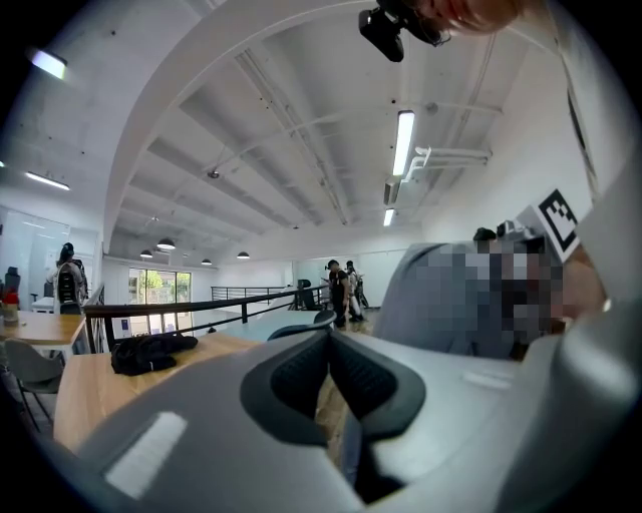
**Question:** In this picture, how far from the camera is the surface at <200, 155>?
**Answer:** 2.19 meters

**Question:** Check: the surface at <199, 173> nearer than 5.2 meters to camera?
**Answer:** yes

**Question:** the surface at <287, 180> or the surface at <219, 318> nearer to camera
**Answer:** the surface at <287, 180>

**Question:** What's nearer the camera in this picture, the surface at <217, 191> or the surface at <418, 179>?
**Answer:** the surface at <418, 179>

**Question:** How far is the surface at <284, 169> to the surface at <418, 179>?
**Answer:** 2.74 meters

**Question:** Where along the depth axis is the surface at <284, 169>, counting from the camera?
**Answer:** 3.05 meters

